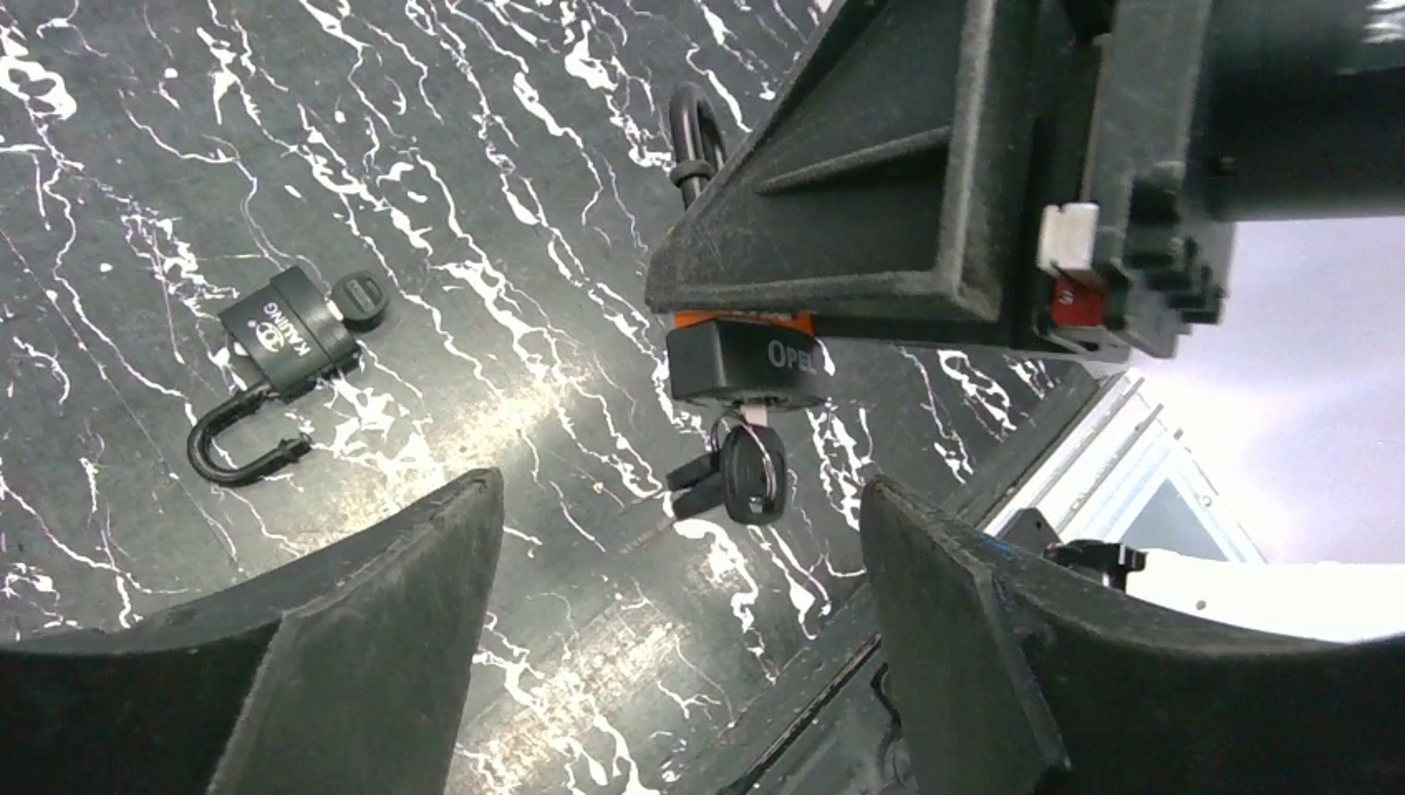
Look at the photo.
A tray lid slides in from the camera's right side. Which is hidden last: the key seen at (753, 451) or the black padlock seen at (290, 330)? The black padlock.
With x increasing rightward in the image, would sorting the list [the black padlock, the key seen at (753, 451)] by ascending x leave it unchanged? Yes.
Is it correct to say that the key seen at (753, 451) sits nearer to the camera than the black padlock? Yes.
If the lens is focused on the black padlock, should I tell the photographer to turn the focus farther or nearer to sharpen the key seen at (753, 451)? Nearer.
